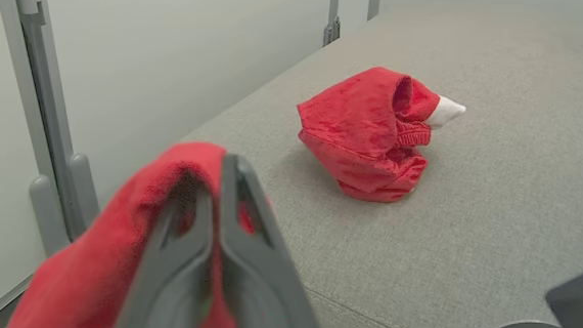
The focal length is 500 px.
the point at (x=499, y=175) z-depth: 55.0 cm
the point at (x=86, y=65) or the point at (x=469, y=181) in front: The point at (x=469, y=181)
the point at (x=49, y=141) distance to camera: 75.7 cm
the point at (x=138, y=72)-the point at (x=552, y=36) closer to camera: The point at (x=138, y=72)
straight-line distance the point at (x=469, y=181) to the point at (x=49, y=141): 61.0 cm
